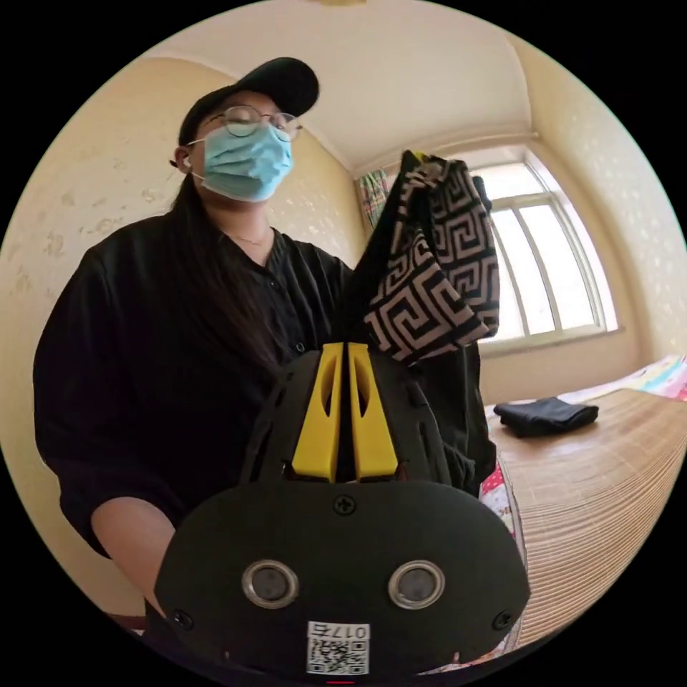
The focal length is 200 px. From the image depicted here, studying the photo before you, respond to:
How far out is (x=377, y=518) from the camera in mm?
41

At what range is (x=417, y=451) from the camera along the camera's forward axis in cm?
6.3

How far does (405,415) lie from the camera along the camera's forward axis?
0.075 m

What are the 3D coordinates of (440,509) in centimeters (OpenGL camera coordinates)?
(2.7, -4.3, -4.1)

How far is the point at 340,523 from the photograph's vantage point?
0.040m

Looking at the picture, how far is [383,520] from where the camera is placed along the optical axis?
1.59 inches

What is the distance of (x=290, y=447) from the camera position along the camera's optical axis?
6.5 cm

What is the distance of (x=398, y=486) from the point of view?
0.157 ft

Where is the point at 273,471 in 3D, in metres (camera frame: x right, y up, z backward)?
(-0.023, -0.040, -0.057)

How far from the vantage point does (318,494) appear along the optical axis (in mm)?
47

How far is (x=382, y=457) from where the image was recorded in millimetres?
62
